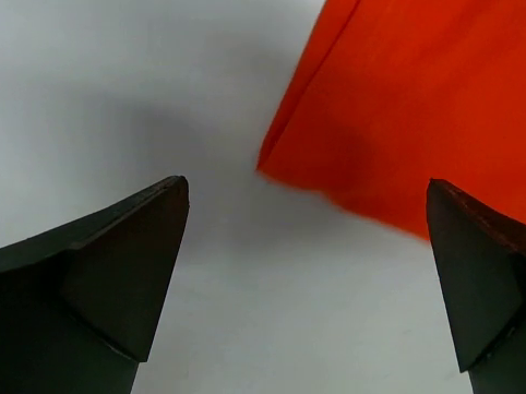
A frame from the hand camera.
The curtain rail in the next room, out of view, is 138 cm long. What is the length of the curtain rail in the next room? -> 138 cm
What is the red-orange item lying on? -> A plain pale grey-white surface
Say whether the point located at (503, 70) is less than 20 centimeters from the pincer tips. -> Yes
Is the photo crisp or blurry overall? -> Blurry
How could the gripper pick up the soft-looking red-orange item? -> Pinch it gently by an edge
